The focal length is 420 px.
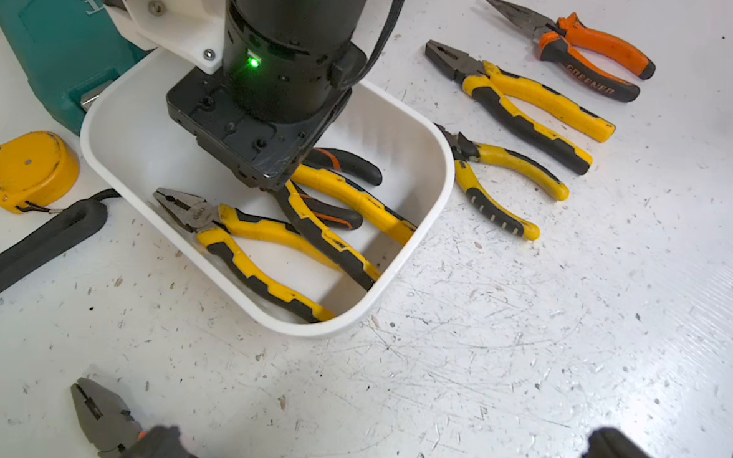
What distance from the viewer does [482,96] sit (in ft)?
1.163

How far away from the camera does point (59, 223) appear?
12.76 inches

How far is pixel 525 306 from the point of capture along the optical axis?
29.1cm

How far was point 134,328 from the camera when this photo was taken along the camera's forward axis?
11.87 inches

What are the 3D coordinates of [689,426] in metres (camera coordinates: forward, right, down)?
(0.255, 0.201, 0.115)

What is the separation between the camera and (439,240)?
0.316 metres

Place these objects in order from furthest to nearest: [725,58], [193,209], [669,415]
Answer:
[725,58], [193,209], [669,415]

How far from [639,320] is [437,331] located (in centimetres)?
14.0

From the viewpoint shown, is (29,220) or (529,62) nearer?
(29,220)

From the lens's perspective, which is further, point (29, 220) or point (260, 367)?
point (29, 220)

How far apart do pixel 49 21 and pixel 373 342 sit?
366 millimetres

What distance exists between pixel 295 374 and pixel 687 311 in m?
0.273

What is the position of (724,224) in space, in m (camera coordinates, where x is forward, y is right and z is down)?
(0.306, 0.274, -0.003)

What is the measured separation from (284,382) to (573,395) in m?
0.187

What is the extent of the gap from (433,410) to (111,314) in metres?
0.232

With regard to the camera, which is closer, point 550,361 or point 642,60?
point 550,361

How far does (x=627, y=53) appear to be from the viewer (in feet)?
1.184

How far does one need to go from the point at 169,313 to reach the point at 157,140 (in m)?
0.137

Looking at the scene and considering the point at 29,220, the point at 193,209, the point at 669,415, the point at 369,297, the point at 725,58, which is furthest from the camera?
the point at 725,58

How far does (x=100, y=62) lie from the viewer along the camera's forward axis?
1.100ft

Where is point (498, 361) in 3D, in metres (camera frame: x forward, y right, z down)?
(0.277, 0.089, 0.082)

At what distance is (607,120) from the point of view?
0.350 metres

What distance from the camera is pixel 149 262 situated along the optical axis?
32.1 centimetres
